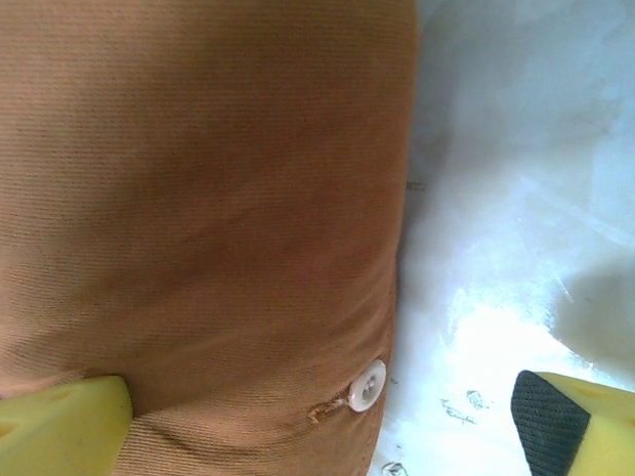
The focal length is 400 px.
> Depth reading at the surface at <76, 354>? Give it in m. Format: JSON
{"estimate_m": 0.084}
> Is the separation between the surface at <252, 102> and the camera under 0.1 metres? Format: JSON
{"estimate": true}
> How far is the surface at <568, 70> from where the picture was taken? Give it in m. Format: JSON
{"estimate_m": 0.086}
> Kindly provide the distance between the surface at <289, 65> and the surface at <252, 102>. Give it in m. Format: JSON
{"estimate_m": 0.009}
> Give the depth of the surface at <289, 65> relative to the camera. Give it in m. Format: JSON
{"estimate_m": 0.071}
